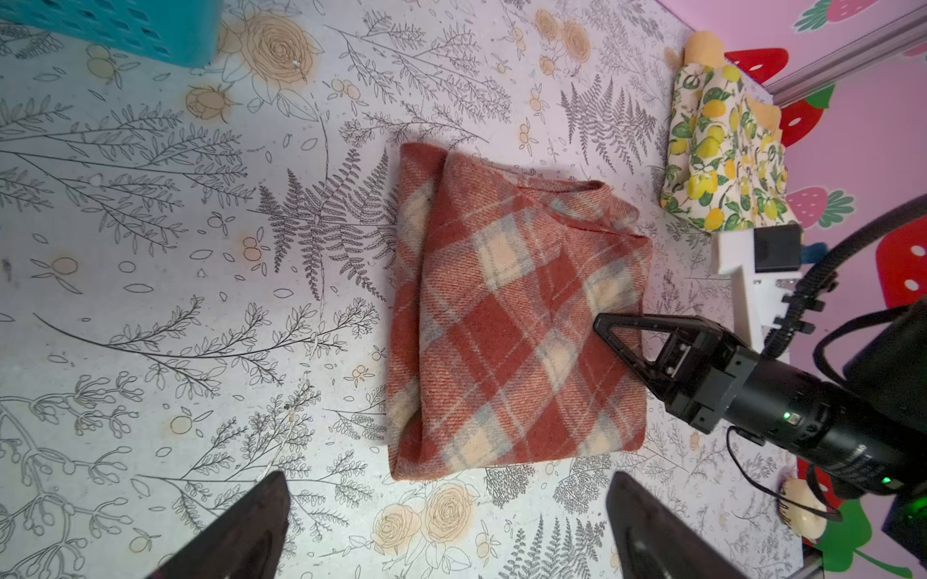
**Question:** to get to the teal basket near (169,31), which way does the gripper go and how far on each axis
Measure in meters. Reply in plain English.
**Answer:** 0.126 m to the left, 0.126 m up and 0.126 m forward to reach the teal basket.

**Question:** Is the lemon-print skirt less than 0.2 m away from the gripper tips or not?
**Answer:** no

